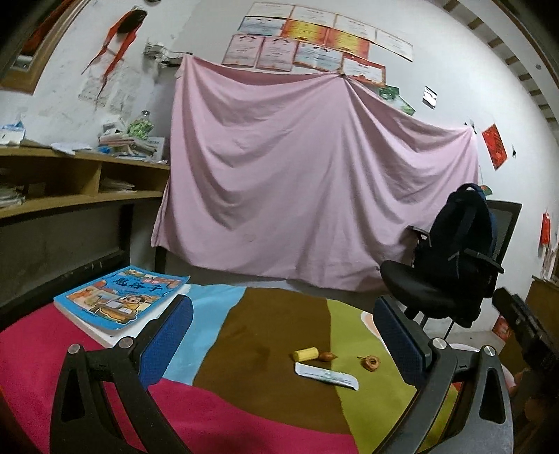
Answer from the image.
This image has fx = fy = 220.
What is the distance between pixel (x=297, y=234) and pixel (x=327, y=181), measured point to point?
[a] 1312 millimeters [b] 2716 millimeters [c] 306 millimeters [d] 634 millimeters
[c] 306 millimeters
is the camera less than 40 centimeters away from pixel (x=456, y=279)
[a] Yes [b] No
[b] No
